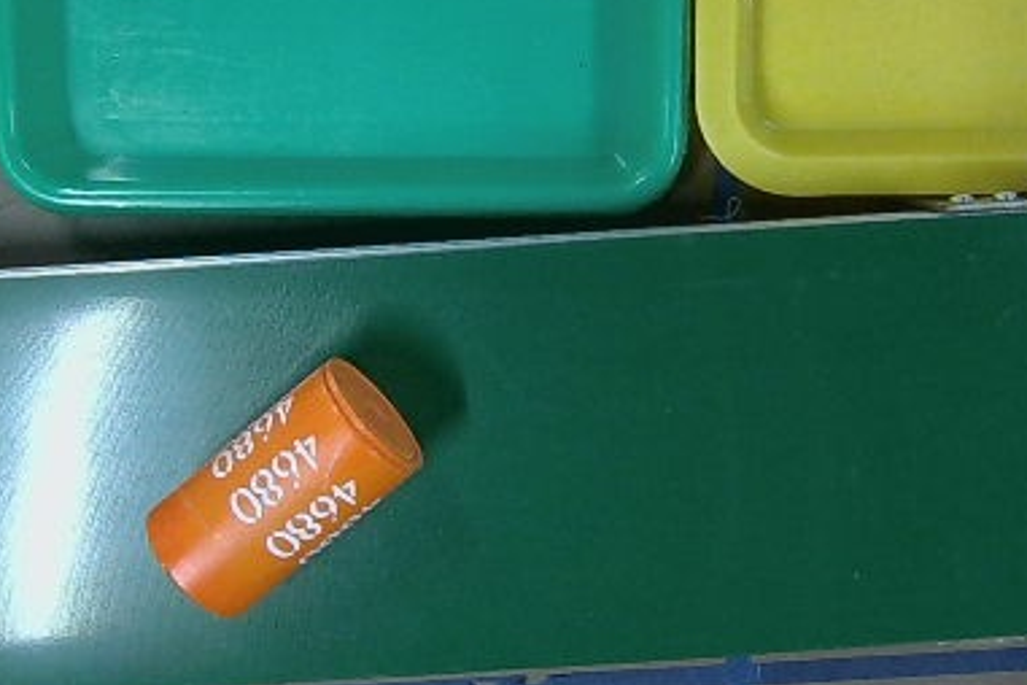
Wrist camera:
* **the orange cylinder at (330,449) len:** 8.8 cm.
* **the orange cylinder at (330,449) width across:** 4.5 cm.
